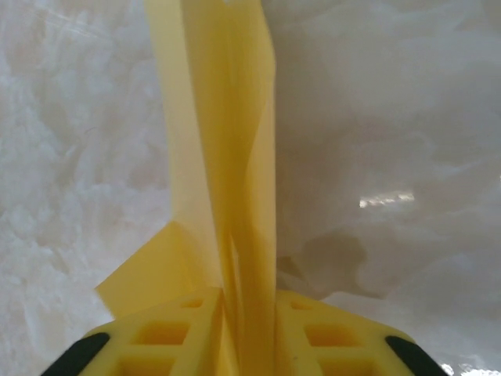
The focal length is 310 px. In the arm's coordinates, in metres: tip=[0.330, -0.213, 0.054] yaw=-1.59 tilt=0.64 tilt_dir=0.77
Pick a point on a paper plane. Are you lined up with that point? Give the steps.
Paper plane: pixel (236, 150)
Going straight down, the gripper lands at: (295, 268)
Gap right in the picture ≈ -0.026 m
Gap up in the picture ≈ 0.052 m
Picture right, in the arm's axes = (cos(yaw), sin(yaw)) = (cos(-1.59), sin(-1.59)) = (-0.019, -1.000)
Picture up, in the arm's axes = (-sin(yaw), cos(yaw)) = (1.000, -0.019)
Move = gap right × picture right + gap up × picture up = -0.026 × (-0.019, -1.000) + 0.052 × (1.000, -0.019) = (0.052, 0.025) m
Goal = tip + move = (0.330, -0.213) + (0.052, 0.025) = (0.382, -0.188) m
Length of the move = √(0.052² + 0.025²) = 0.058 m
Lined up (within 0.02 m)? 0.058 ≥ 0.02, so no
